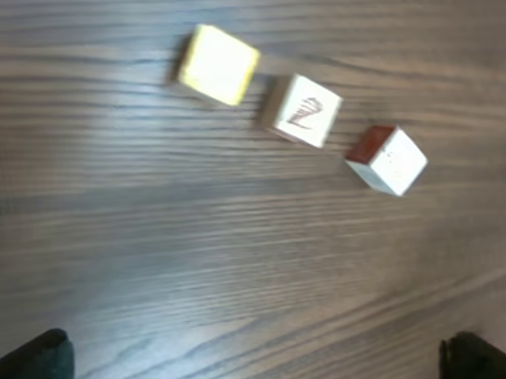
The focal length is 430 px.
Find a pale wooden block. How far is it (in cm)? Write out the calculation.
Position in the image: (301, 108)
Opposite edges: (272, 97), (332, 123)
Size in the image = sqrt((332 - 272)^2 + (123 - 97)^2) = 65 px
Real size ≈ 3.6 cm
Depth = focal length * real size / size in the image = 430 * 3.6 / 65 = 23.8 cm
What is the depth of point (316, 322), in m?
0.299
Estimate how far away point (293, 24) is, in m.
0.247
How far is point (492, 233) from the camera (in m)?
0.344
